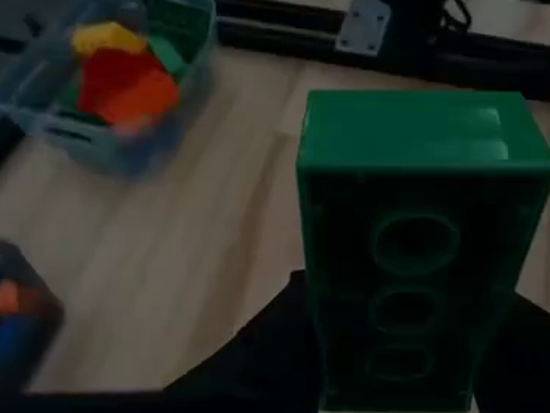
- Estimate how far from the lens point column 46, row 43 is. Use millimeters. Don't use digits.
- four hundred ninety-two millimetres
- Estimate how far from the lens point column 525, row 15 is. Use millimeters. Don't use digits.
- five hundred sixty-nine millimetres
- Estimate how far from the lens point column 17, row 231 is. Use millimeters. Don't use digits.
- four hundred seventy-five millimetres
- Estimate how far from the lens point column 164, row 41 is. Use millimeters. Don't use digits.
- four hundred ninety-nine millimetres
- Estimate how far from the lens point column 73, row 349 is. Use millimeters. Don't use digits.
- four hundred four millimetres
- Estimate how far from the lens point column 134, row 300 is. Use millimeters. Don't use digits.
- four hundred twenty-two millimetres
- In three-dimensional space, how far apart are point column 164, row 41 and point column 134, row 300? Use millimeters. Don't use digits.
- two hundred fifty-two millimetres
